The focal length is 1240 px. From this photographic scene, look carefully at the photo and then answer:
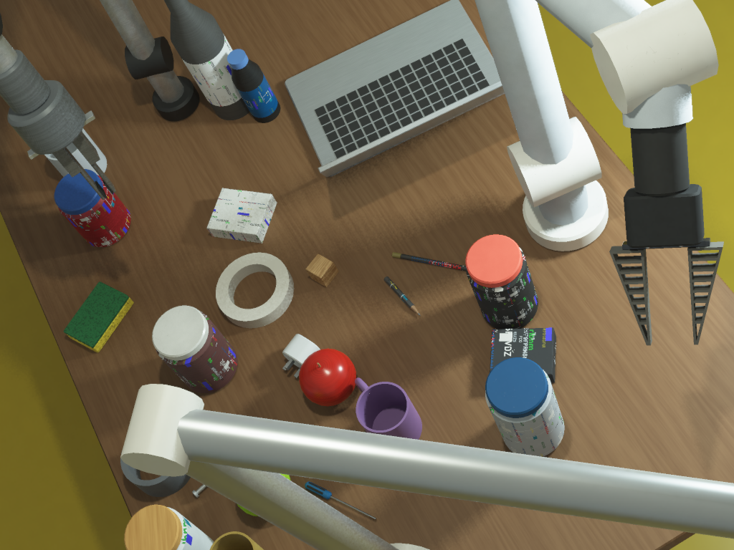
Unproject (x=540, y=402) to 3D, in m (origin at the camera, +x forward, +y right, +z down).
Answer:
(1.505, 0.210, 0.155)

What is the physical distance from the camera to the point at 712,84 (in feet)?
8.65

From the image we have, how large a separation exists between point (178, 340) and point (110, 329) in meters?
0.22

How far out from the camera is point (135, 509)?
174.8 centimetres

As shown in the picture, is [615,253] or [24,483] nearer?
[615,253]

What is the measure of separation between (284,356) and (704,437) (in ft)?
1.94

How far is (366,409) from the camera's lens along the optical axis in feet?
5.51

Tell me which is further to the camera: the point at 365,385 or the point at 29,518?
the point at 29,518

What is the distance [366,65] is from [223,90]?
0.773 ft

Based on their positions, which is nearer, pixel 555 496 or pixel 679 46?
pixel 555 496

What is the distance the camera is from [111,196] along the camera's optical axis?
1932 millimetres

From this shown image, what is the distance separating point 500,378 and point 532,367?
0.137 ft

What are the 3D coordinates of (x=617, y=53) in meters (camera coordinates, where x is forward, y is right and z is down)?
(1.222, 0.247, -0.219)

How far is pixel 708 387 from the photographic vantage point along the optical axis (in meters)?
1.62

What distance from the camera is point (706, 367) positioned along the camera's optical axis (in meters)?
1.63

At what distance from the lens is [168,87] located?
79.50 inches

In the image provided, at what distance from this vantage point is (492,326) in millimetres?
1733

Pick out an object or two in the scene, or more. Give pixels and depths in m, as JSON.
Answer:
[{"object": "box", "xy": [525, 346], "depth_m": 1.680}, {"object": "jar", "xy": [501, 282], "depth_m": 1.611}]
